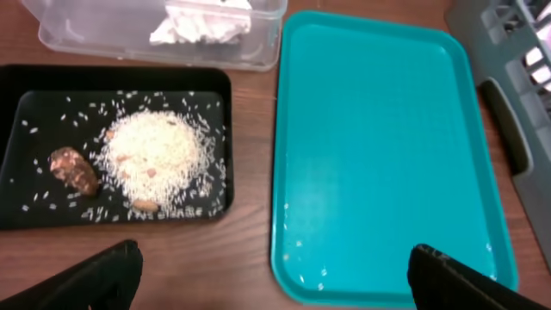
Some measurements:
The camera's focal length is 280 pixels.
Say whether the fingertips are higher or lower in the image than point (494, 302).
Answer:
In the image, the fingertips appear higher than point (494, 302).
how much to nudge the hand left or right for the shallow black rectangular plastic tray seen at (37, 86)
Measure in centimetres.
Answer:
My estimate is 29.0 cm left.
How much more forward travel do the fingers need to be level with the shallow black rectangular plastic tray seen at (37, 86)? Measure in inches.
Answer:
10.5 in along the approach axis.
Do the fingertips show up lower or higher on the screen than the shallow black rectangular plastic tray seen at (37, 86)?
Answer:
In the image, the fingertips appear lower than the shallow black rectangular plastic tray seen at (37, 86).
